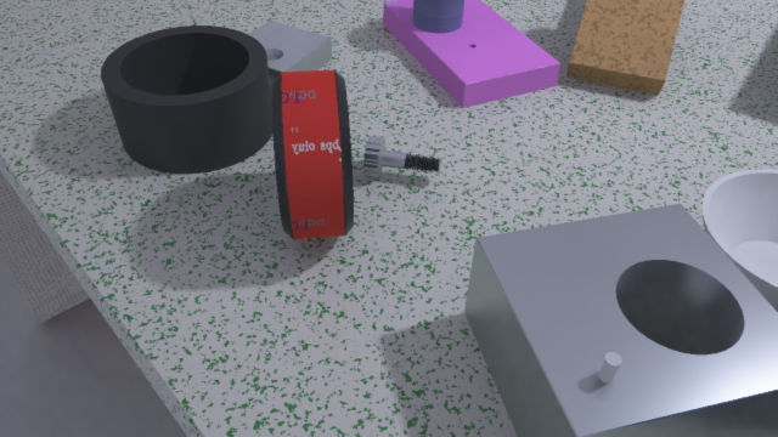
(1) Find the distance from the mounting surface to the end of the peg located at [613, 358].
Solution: about 1.0 centimetres
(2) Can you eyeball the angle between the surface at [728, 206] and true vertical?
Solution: about 34 degrees
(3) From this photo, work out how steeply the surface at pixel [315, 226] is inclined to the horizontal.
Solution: about 73 degrees
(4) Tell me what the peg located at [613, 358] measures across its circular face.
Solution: about 0.6 centimetres
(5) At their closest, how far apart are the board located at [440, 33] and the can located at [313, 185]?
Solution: about 10.8 centimetres
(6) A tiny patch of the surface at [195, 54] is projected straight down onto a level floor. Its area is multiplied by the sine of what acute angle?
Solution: about 0 degrees
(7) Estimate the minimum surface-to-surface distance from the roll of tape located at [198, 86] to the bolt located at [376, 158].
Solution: about 6.9 centimetres
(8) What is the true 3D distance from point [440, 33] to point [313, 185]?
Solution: about 24.1 centimetres
